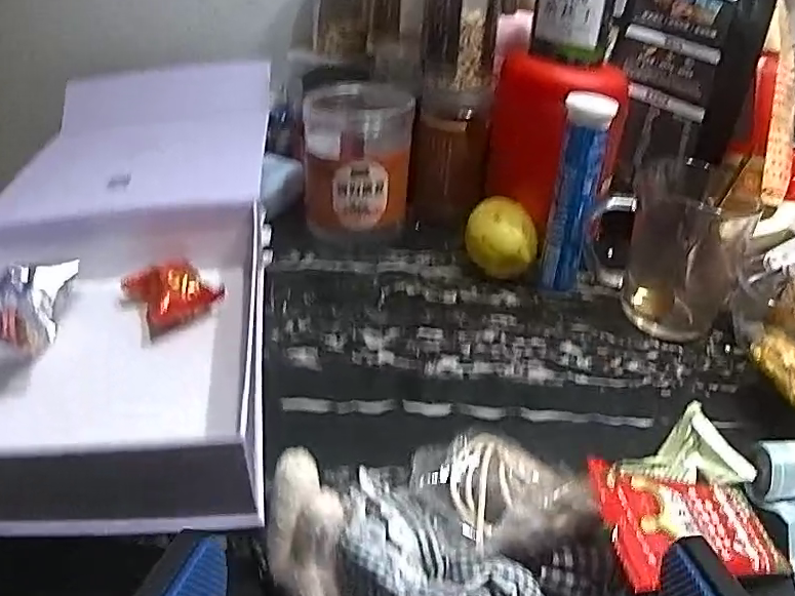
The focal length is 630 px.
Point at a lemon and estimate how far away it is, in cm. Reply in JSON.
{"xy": [499, 238], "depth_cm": 43.5}
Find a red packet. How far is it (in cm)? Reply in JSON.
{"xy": [652, 512], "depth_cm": 24.7}
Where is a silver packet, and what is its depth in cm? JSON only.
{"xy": [14, 322], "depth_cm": 30.8}
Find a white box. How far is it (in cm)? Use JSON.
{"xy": [42, 470], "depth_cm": 23.7}
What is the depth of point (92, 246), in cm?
39.7
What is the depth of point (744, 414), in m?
0.377
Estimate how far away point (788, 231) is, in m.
0.417
